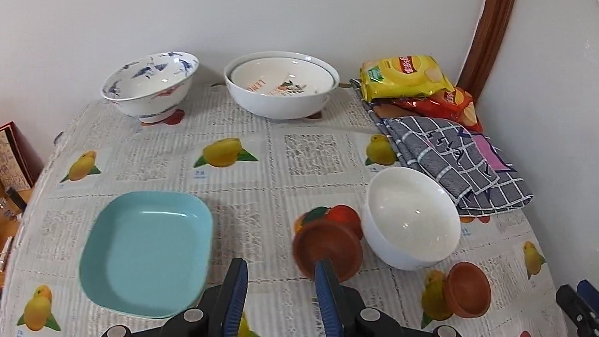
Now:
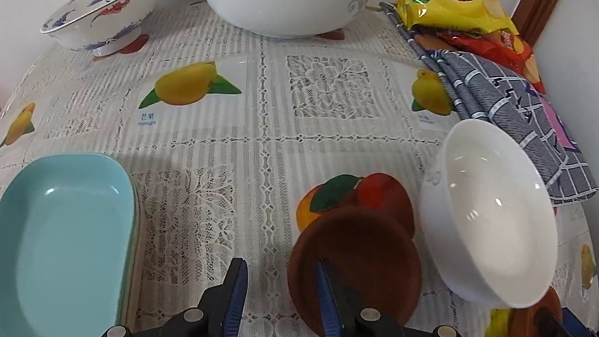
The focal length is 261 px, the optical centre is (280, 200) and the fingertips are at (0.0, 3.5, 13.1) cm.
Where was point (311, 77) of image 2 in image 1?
[300, 149]
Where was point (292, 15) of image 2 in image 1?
[287, 108]
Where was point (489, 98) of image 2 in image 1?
[417, 149]
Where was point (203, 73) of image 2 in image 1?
[233, 147]
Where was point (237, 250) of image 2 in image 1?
[263, 246]
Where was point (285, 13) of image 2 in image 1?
[282, 107]
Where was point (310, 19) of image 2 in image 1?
[298, 110]
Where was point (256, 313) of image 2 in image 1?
[275, 278]
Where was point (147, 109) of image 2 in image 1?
[199, 168]
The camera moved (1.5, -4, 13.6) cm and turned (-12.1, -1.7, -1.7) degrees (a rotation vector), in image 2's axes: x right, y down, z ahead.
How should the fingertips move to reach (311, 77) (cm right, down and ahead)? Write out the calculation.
In image 1: (300, 149)
Lens distortion: too large to triangulate
Depth by eye ~ 21.7 cm
Right of the camera ~ 2.8 cm
Down from the camera ~ -11.2 cm
From the fingertips = (right, down, depth) - fingertips = (2.8, -11.2, 21.7) - (0.0, 3.5, 13.1) = (2.8, -14.7, 8.6) cm
Between the fingers? no
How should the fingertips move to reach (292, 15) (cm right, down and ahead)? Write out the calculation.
In image 1: (287, 108)
Lens distortion: too large to triangulate
Depth by eye ~ 19.7 cm
Right of the camera ~ 1.1 cm
Down from the camera ~ -17.2 cm
From the fingertips = (right, down, depth) - fingertips = (1.1, -17.2, 19.7) - (0.0, 3.5, 13.1) = (1.1, -20.7, 6.6) cm
Between the fingers? no
